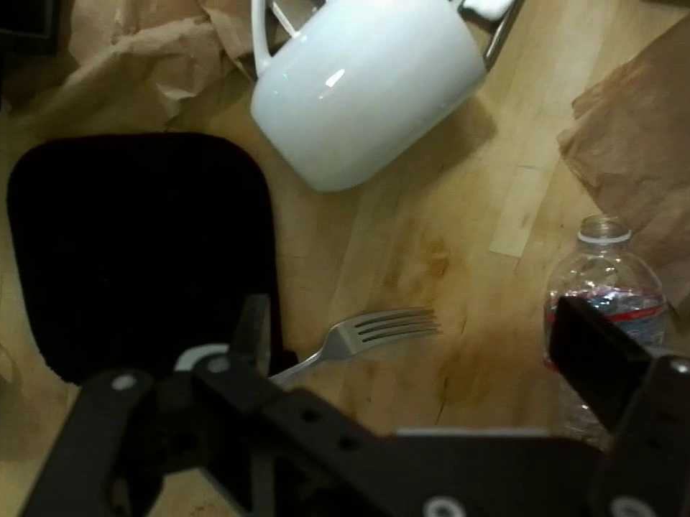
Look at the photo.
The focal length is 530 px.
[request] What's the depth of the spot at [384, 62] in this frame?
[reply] 231 millimeters
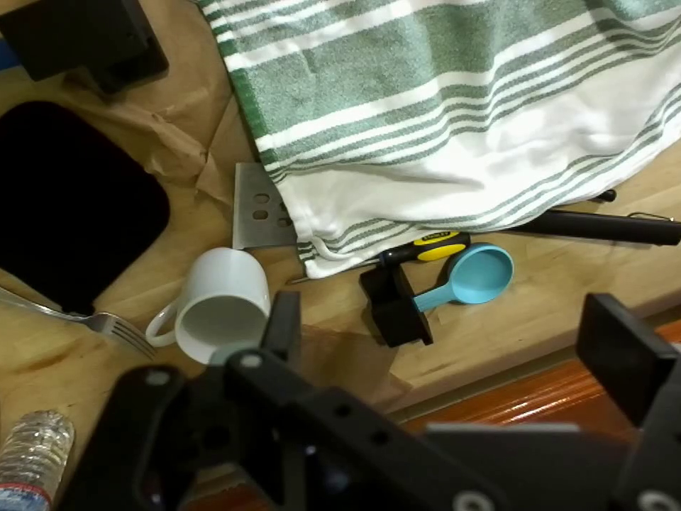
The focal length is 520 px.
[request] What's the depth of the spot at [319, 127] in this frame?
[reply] 436 millimeters
